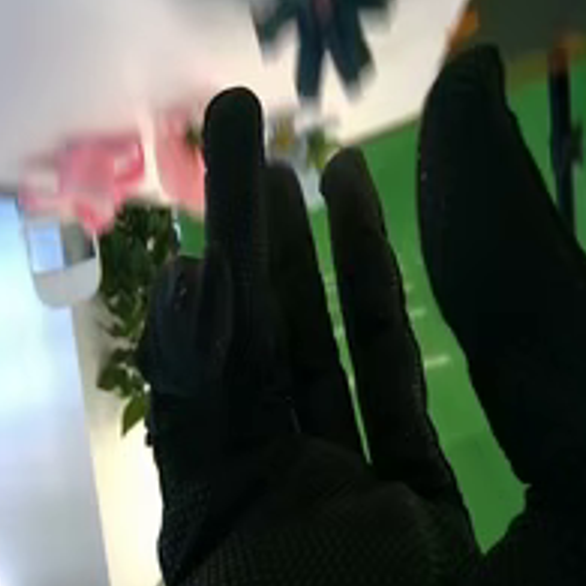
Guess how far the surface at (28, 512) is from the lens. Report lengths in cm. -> 274.0
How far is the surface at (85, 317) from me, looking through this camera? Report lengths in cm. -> 269.2
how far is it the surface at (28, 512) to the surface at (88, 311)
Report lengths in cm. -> 99.9
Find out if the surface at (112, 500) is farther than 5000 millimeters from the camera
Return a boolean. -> False
